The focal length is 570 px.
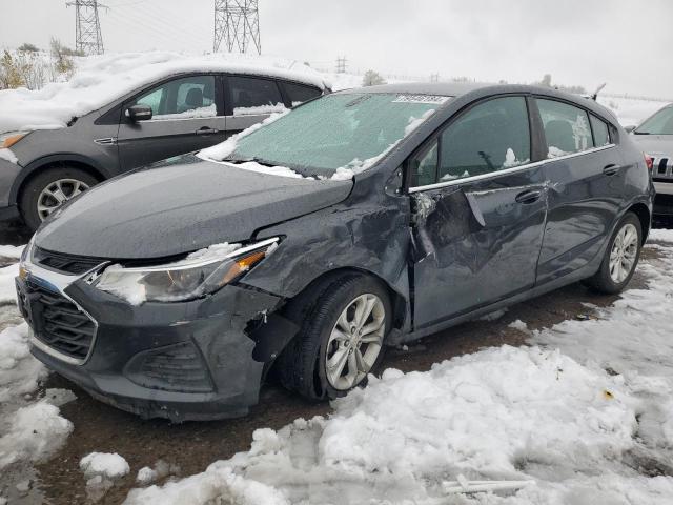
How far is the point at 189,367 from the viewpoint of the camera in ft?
7.47

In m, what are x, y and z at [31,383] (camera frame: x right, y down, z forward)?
(-1.53, 0.66, 2.85)

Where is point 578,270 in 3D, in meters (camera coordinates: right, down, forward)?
(1.72, 0.13, 4.04)

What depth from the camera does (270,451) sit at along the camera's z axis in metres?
2.37

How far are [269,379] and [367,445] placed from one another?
689 mm

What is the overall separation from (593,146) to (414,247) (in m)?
2.00

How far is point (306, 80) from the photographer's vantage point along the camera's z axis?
6.50 m

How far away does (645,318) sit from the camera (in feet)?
13.4

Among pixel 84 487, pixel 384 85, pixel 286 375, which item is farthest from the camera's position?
pixel 384 85

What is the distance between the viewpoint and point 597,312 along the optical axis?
4.18m

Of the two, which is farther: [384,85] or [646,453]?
[384,85]

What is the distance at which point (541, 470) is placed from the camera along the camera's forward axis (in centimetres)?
235

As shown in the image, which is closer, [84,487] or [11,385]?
[84,487]

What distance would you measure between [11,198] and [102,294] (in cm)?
337

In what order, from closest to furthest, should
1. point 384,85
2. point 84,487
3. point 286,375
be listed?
1. point 84,487
2. point 286,375
3. point 384,85

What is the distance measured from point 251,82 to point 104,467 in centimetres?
471

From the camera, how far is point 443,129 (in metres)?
3.02

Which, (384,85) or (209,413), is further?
(384,85)

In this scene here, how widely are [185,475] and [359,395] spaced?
913mm

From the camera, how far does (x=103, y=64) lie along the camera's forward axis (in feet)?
20.9

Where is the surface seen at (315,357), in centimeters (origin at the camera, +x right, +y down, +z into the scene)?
(-9, 47, 256)

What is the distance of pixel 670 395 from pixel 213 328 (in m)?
2.37

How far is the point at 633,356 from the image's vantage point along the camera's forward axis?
136 inches
